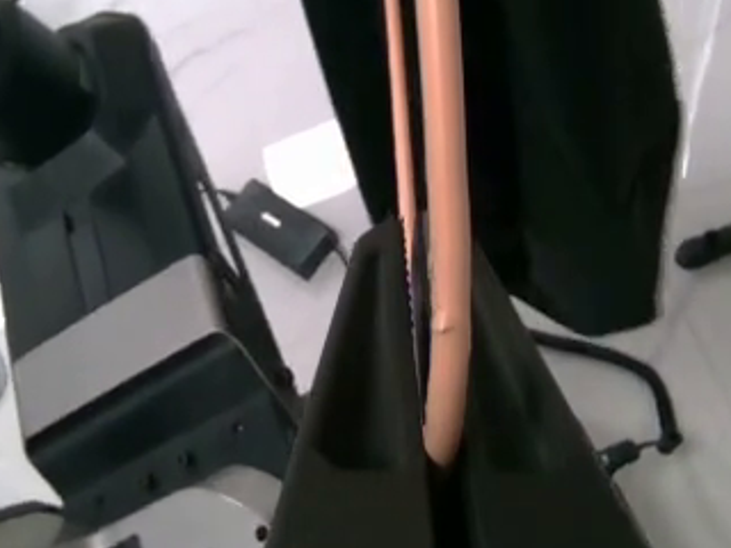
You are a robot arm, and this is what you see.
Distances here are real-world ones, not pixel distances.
Going straight from the point at (113,94) to the point at (190,55) covers 1.21 m.
The point at (250,478) lies at a distance from the point at (108,361) of about 0.11 m.
Looking through the camera, the point at (190,55) is about 1.61 m away.
The point at (108,361) appears at a camera distance of 0.42 m.
Seen from the camera, of the point at (67,7) and the point at (250,478) the further one is the point at (67,7).
